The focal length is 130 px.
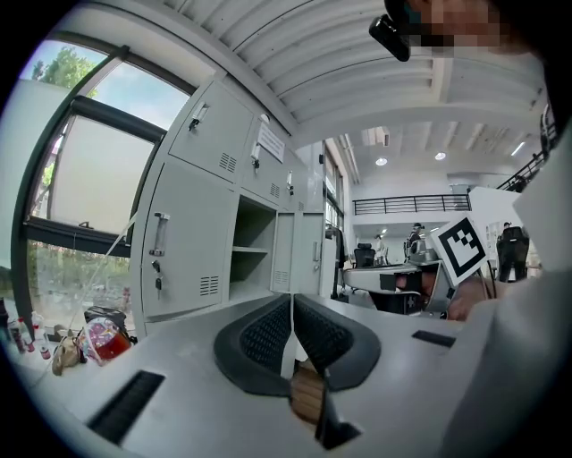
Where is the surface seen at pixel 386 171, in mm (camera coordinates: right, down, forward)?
(4618, -2715, 5304)

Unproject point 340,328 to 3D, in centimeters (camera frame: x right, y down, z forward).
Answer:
(2.7, 5.1, 5.7)

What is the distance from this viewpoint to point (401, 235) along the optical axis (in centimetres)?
488.3

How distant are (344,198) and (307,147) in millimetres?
4397

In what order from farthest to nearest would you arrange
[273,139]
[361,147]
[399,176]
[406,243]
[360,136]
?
[399,176] → [361,147] → [360,136] → [406,243] → [273,139]

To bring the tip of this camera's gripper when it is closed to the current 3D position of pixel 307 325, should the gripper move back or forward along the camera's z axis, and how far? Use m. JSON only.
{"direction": "back", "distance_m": 0.027}

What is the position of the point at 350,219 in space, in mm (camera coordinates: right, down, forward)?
(2811, -412, 5811)

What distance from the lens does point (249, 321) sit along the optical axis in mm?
65

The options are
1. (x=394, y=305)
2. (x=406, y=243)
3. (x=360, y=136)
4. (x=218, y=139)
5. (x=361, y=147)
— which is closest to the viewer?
(x=394, y=305)

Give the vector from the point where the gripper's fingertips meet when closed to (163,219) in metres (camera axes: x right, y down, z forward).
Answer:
(-0.334, -0.077, 0.167)

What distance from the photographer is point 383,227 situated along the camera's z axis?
5.391 metres

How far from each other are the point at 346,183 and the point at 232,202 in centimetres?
649.4

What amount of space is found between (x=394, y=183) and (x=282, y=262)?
6.947 m

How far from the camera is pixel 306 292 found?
60.3 cm

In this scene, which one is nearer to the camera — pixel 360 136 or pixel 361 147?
pixel 360 136

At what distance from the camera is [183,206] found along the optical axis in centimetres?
33.0

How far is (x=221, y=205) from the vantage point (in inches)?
17.49

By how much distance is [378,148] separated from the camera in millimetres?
4374

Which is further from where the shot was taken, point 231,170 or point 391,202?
point 391,202

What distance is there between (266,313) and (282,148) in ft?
2.902

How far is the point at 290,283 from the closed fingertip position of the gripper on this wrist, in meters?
0.560

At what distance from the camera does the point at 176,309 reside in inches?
11.23

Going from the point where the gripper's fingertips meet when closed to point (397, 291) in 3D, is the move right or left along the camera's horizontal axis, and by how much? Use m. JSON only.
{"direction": "right", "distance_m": 0.127}

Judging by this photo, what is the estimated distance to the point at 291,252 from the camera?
0.659m

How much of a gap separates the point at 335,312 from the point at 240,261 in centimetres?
85.4

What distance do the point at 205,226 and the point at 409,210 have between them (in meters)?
7.211

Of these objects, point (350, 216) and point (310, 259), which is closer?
point (310, 259)
